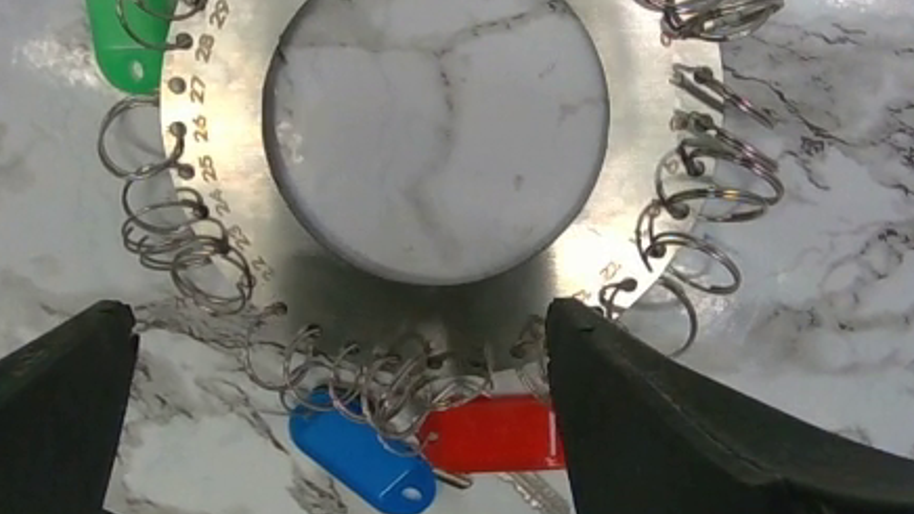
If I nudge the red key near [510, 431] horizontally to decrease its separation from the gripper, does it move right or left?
left
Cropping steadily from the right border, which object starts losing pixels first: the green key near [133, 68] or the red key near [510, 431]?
the red key
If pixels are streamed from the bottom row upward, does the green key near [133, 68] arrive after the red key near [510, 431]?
yes
